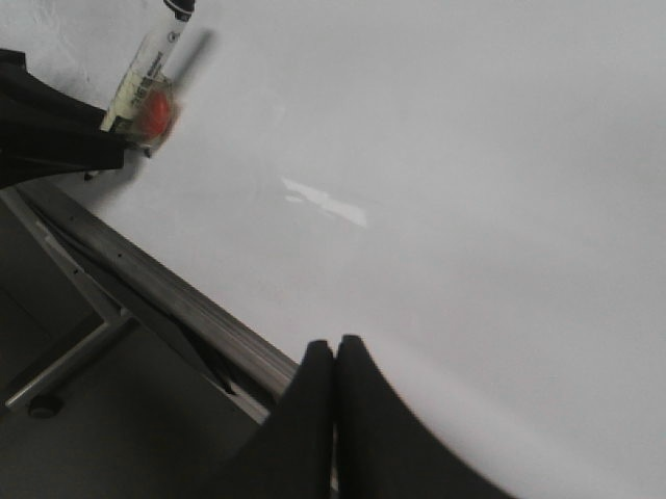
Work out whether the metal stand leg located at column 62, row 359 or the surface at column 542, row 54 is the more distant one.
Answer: The metal stand leg located at column 62, row 359
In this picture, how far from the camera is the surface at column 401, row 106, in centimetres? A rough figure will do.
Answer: 22 centimetres
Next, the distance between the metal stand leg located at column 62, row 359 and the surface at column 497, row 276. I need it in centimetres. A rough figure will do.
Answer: 127 centimetres
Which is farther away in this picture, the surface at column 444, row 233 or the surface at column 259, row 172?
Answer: The surface at column 259, row 172
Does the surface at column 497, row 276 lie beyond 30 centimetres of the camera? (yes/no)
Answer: No
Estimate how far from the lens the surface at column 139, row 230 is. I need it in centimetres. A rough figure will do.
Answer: 32 centimetres
